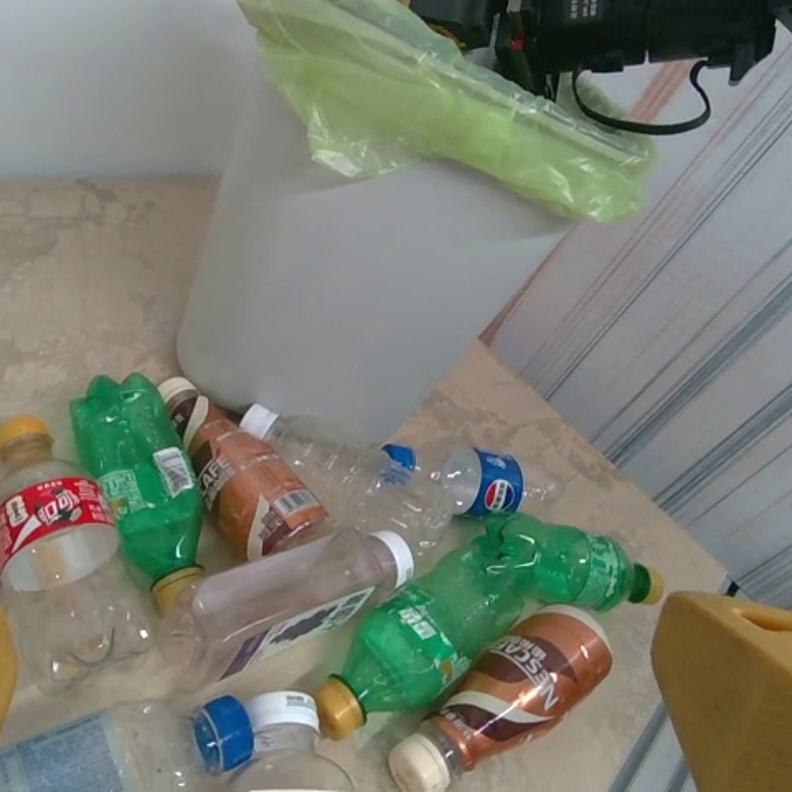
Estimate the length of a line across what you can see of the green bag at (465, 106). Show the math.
True span ≈ 20.8 cm
Opposite edges: (266, 70), (636, 137)
Span in the image = √((636 − 266)² + (137 − 70)²) = 376 px
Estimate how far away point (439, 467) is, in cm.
51.1
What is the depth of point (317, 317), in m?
0.42
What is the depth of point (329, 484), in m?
0.45
